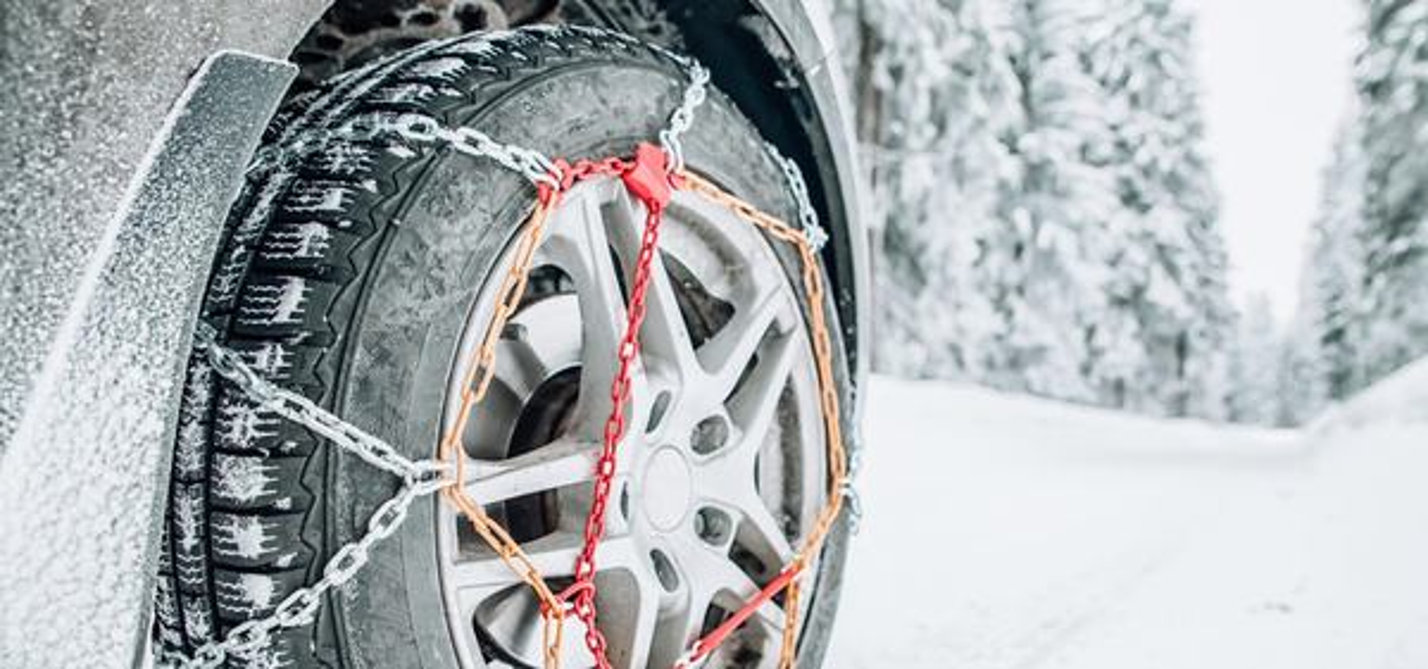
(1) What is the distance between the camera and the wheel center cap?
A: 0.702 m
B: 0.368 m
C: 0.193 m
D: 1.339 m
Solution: D
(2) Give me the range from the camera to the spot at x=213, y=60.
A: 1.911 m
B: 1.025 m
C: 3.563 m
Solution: B
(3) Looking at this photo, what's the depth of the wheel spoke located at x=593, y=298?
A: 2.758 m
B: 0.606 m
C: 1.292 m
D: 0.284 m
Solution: C
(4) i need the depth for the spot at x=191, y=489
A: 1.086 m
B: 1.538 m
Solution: A
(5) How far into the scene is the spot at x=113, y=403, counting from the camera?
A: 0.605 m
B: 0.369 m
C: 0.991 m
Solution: C
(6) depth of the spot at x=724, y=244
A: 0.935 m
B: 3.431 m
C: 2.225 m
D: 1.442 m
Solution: D
